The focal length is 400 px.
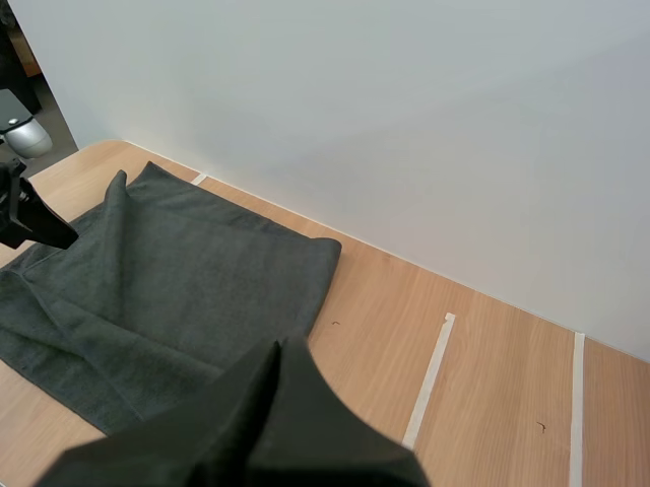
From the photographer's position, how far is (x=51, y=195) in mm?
595

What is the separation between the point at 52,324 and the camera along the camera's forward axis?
0.452 metres

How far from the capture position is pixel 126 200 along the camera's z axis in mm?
598

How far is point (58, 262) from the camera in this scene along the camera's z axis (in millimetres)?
511

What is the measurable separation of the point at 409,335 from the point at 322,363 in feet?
0.385

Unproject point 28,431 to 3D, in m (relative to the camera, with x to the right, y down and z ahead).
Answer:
(-0.287, 0.178, 0.376)

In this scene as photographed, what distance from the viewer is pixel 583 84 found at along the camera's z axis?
34.0 centimetres

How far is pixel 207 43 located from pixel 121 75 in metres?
0.201

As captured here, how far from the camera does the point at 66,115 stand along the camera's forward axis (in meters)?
0.742

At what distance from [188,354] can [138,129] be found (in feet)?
1.408

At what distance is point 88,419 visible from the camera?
0.388m

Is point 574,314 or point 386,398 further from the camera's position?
point 574,314

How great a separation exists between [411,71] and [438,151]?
3.65 inches

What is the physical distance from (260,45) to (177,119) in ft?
0.720

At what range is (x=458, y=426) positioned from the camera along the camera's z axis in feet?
1.386

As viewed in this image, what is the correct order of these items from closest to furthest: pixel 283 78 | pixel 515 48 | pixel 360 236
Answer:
pixel 515 48 → pixel 283 78 → pixel 360 236

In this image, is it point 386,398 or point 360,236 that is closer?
point 386,398

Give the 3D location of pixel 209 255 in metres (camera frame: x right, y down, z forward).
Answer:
(-0.163, 0.012, 0.543)

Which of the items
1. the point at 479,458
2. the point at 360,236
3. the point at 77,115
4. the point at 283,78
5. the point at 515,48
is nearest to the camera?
the point at 515,48

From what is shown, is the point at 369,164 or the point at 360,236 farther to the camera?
the point at 360,236

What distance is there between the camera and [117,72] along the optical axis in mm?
601

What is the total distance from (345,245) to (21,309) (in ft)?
1.359

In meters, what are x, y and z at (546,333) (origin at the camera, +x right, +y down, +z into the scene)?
(0.287, 0.114, 0.515)
